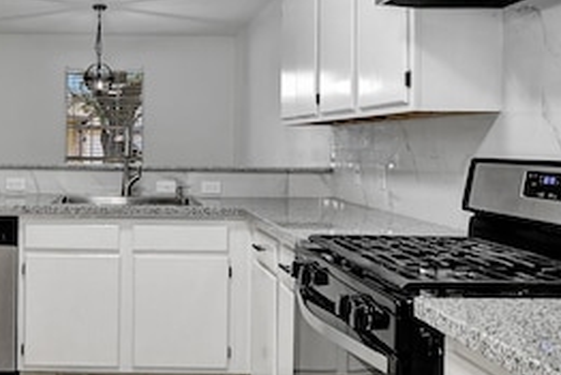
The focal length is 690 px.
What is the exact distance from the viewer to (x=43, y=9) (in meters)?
5.67

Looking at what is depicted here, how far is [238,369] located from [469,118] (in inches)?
64.0

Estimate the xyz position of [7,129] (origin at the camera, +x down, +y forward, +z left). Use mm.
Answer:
(-631, 7209, 3031)

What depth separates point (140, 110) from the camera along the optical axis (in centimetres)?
758

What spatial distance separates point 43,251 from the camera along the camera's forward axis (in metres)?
3.27

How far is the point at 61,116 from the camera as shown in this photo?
7.35 meters

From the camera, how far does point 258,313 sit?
3.28 meters

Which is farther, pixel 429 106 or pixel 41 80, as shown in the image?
pixel 41 80

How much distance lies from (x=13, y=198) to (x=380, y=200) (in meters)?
1.95

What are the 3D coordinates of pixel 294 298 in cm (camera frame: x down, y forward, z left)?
(39, 257, -3)

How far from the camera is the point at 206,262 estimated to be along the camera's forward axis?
3448mm

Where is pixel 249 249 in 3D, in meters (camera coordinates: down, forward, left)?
(0.30, 3.46, 0.17)

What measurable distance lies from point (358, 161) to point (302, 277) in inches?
67.2

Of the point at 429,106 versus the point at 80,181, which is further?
the point at 80,181

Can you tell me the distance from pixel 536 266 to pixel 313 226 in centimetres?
111

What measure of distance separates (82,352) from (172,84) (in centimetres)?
475

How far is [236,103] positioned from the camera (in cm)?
771

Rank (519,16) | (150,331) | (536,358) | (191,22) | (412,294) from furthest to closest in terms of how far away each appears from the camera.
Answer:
(191,22)
(150,331)
(519,16)
(412,294)
(536,358)

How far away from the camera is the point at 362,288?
5.71 feet

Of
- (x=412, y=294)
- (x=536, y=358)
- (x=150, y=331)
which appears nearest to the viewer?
(x=536, y=358)

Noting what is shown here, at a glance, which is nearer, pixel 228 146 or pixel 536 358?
pixel 536 358

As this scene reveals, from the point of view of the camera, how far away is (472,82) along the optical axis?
2477 mm

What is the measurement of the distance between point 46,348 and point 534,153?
2323 millimetres
